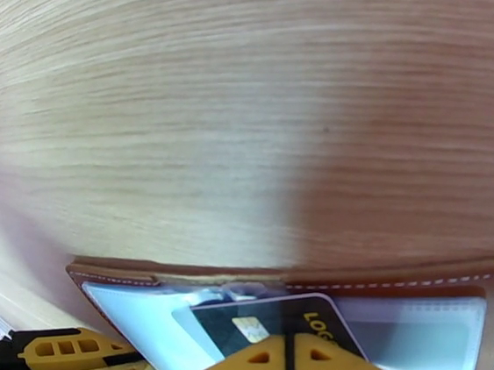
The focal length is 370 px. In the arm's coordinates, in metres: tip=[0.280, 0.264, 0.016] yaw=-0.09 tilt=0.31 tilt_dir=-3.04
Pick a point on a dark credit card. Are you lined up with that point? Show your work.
Dark credit card: pixel (274, 318)
Where the gripper would land: (303, 322)
Error right in the image ≈ -0.007 m
Error up in the image ≈ 0.006 m
Image right, in the arm's axes = (cos(yaw), sin(yaw)) = (cos(-0.09), sin(-0.09)) = (0.996, -0.090)
Image up, in the arm's axes = (-sin(yaw), cos(yaw)) = (0.090, 0.996)
Move = error right × image right + error up × image up = -0.007 × (0.996, -0.090) + 0.006 × (0.090, 0.996) = (-0.006, 0.007) m
New position = tip + move = (0.280, 0.264) + (-0.006, 0.007) = (0.274, 0.271) m
Distance to move = √((-0.006)² + 0.007²) = 0.009 m
Lined up (within 0.02 m)? 0.009 < 0.02, so yes
